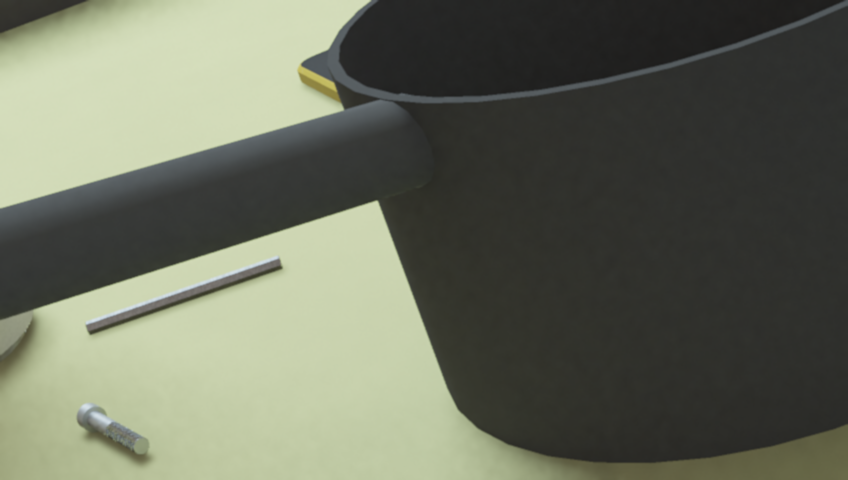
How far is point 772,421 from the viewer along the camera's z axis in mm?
437

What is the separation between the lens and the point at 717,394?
436 millimetres

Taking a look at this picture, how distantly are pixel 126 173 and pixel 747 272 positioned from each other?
136 mm

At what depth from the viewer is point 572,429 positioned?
456 mm

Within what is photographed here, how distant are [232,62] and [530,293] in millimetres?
464

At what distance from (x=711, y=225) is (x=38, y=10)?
0.739 metres

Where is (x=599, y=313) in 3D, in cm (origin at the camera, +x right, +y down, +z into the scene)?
(3.9, 1.7, 43.4)

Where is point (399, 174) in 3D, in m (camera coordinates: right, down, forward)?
(-0.006, -0.015, 0.435)

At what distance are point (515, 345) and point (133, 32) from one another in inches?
22.88

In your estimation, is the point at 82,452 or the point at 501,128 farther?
the point at 82,452

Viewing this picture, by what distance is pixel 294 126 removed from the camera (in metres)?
0.430

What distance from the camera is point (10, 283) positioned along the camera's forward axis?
0.385 meters

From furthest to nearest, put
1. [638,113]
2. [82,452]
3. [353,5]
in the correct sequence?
1. [353,5]
2. [82,452]
3. [638,113]

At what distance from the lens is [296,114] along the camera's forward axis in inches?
30.71

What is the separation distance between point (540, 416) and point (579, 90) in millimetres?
90

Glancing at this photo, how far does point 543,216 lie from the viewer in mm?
428

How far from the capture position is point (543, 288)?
0.438 m

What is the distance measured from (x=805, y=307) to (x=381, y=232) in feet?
0.756

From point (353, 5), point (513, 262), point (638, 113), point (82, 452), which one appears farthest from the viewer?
point (353, 5)

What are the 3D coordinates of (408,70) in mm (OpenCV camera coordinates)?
(-4, -47, 534)

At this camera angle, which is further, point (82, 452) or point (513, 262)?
point (82, 452)

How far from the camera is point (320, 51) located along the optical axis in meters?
0.854

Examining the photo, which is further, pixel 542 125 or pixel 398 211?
pixel 398 211
